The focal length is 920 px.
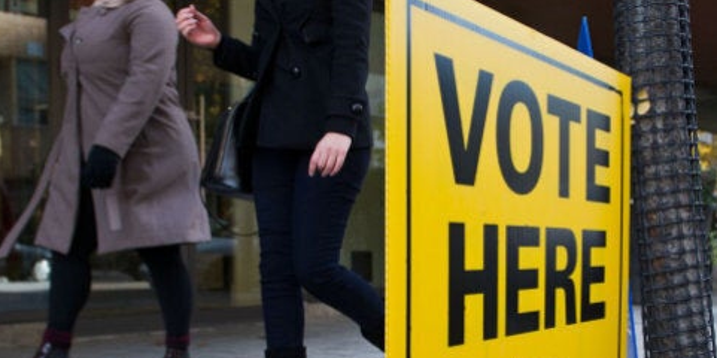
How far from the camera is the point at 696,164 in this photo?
8.48 feet

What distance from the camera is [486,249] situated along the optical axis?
201cm

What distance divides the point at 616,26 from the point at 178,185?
1934mm

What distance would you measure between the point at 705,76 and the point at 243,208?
8.48 m

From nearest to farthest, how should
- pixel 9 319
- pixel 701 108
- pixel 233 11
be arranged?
pixel 9 319 < pixel 233 11 < pixel 701 108

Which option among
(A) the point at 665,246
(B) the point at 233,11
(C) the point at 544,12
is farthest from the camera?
(C) the point at 544,12

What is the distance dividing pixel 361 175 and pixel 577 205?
0.64m

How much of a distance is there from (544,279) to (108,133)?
184 cm

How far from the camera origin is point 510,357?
6.93ft

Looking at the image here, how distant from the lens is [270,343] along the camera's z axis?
275cm

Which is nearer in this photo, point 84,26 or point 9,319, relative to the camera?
point 84,26

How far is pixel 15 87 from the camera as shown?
6.11 metres

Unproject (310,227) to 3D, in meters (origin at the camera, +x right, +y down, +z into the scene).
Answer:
(-0.14, 0.14, 2.64)

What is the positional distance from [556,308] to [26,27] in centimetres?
479

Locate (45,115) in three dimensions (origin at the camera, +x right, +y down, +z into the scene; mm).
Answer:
(-2094, -424, 6103)

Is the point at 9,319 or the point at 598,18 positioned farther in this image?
the point at 598,18

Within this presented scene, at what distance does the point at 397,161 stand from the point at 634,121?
1207 mm

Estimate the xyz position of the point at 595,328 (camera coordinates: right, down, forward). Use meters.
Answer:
(0.67, 0.43, 2.61)

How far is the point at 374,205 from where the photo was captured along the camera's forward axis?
27.1 ft

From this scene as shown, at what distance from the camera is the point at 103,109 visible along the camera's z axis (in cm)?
367

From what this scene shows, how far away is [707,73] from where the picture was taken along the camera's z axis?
42.8ft

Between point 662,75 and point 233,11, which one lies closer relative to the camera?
point 662,75

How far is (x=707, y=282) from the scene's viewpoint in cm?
257
